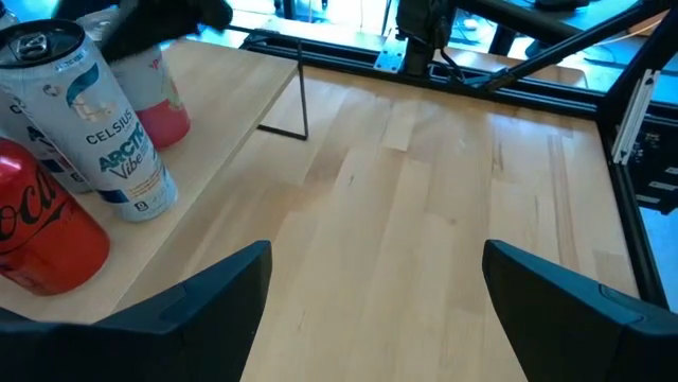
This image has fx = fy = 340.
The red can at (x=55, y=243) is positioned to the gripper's left.
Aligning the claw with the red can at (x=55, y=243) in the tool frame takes 21cm left and 6cm down.
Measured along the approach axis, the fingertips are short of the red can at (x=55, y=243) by 11cm.
